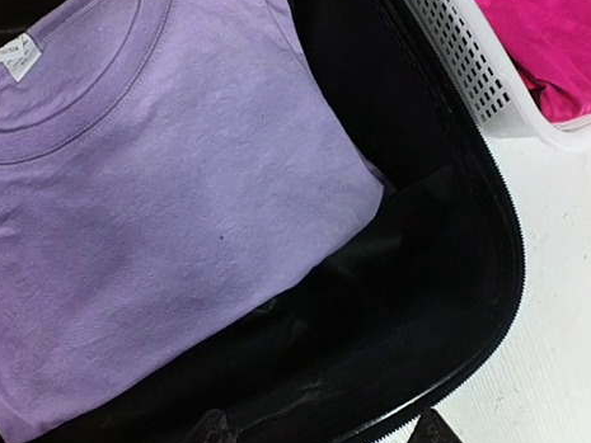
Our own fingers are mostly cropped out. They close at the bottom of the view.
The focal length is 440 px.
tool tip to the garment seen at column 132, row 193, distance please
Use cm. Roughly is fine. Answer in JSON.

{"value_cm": 17}

